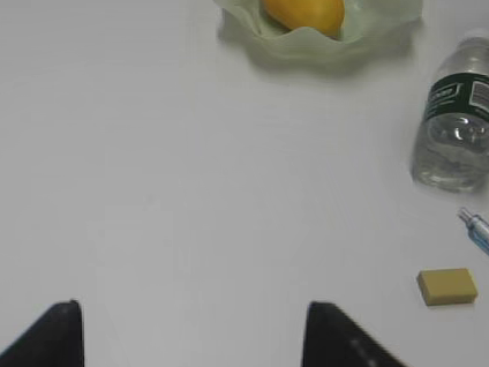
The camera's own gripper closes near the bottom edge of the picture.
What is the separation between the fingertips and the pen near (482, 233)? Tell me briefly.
About 0.36 m from the pen near (482, 233).
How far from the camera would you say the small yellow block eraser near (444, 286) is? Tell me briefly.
I'd say 0.38 m.
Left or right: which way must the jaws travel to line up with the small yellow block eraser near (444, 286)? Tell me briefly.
Right!
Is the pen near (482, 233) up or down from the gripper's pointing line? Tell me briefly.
Move the gripper down.
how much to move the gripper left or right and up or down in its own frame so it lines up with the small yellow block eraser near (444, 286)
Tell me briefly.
Shift 0.17 m right and 0.12 m down.
